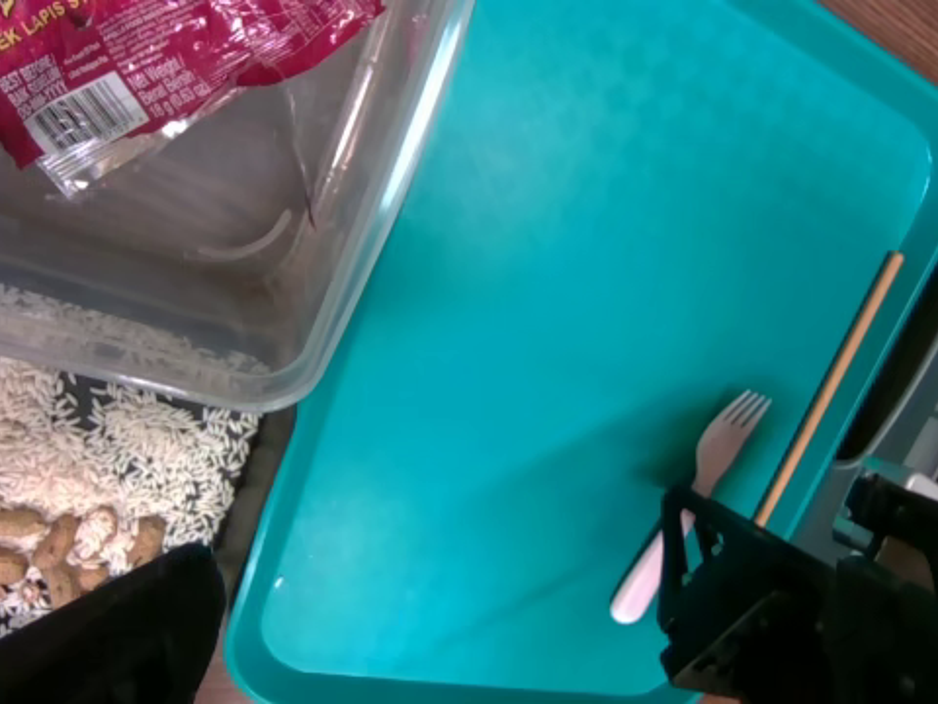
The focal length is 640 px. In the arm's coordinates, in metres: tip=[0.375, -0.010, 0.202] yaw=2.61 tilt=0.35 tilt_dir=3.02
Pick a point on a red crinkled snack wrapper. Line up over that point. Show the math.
Red crinkled snack wrapper: at (75, 71)
Going straight down, the gripper lands at: (376, 290)
Error right in the picture ≈ -0.092 m
Error up in the picture ≈ 0.083 m
Picture right, in the arm's axes = (cos(yaw), sin(yaw)) = (cos(2.61), sin(2.61)) = (-0.862, 0.507)
Picture up, in the arm's axes = (-sin(yaw), cos(yaw)) = (-0.507, -0.862)
Move = error right × picture right + error up × picture up = -0.092 × (-0.862, 0.507) + 0.083 × (-0.507, -0.862) = (0.037, -0.118) m
Target = tip + move = (0.375, -0.010) + (0.037, -0.118) = (0.412, -0.128) m
Distance to move = √(0.037² + (-0.118)²) = 0.124 m
Lined up to begin with (within 0.02 m)? 0.124 ≥ 0.02, so no
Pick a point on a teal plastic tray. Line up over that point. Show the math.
Teal plastic tray: at (690, 155)
Going straight down, the gripper lands at: (376, 290)
Error right in the picture ≈ 0.152 m
Error up in the picture ≈ 0.058 m
Picture right, in the arm's axes = (cos(yaw), sin(yaw)) = (cos(2.61), sin(2.61)) = (-0.862, 0.507)
Picture up, in the arm's axes = (-sin(yaw), cos(yaw)) = (-0.507, -0.862)
Move = error right × picture right + error up × picture up = 0.152 × (-0.862, 0.507) + 0.058 × (-0.507, -0.862) = (-0.160, 0.027) m
Target = tip + move = (0.375, -0.010) + (-0.160, 0.027) = (0.215, 0.017) m
Distance to move = √((-0.160)² + 0.027²) = 0.162 m
Lined up to begin with (within 0.02 m)? 0.162 ≥ 0.02, so no
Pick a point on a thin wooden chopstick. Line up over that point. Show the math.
Thin wooden chopstick: at (895, 261)
Going straight down, the gripper lands at: (376, 290)
Error right in the picture ≈ 0.291 m
Error up in the picture ≈ 0.002 m
Picture right, in the arm's axes = (cos(yaw), sin(yaw)) = (cos(2.61), sin(2.61)) = (-0.862, 0.507)
Picture up, in the arm's axes = (-sin(yaw), cos(yaw)) = (-0.507, -0.862)
Move = error right × picture right + error up × picture up = 0.291 × (-0.862, 0.507) + 0.002 × (-0.507, -0.862) = (-0.252, 0.146) m
Target = tip + move = (0.375, -0.010) + (-0.252, 0.146) = (0.123, 0.136) m
Distance to move = √((-0.252)² + 0.146²) = 0.291 m
Lined up to begin with (within 0.02 m)? 0.291 ≥ 0.02, so no
